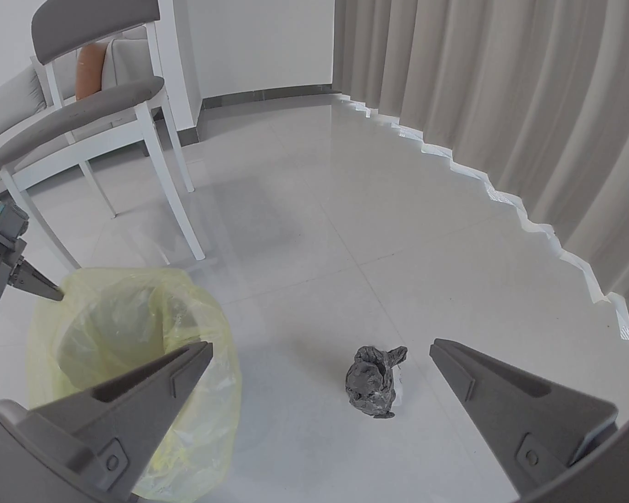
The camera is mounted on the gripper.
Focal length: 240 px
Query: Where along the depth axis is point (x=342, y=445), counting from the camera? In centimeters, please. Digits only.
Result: 35.1
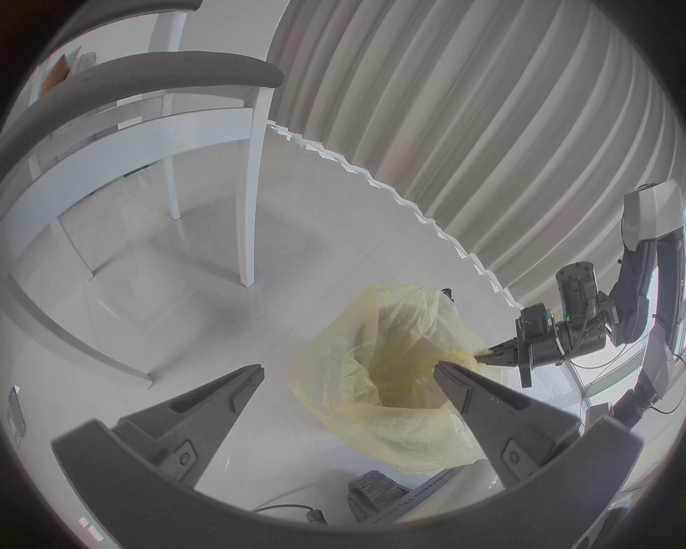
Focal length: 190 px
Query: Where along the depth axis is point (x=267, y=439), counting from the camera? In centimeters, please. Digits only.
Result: 26.9
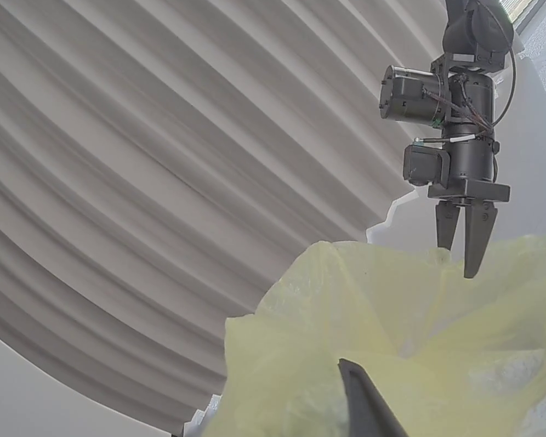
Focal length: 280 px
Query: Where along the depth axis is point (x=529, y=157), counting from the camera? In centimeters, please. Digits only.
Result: 84.2
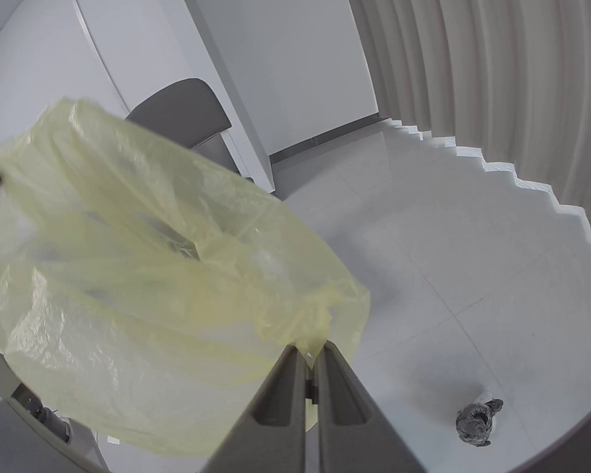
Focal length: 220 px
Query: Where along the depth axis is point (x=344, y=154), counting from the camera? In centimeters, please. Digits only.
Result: 159.5
